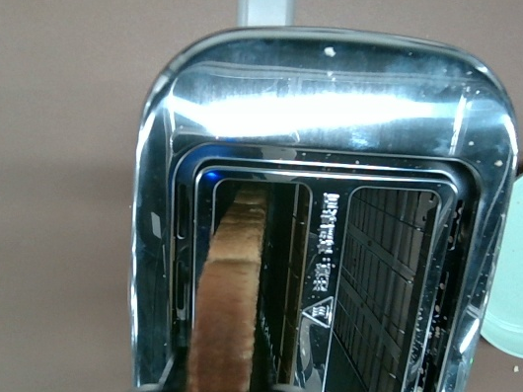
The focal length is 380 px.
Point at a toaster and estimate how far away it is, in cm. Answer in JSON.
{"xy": [376, 138], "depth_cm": 13.9}
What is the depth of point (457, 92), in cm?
13.7
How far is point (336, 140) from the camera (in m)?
0.138
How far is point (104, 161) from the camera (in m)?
0.313
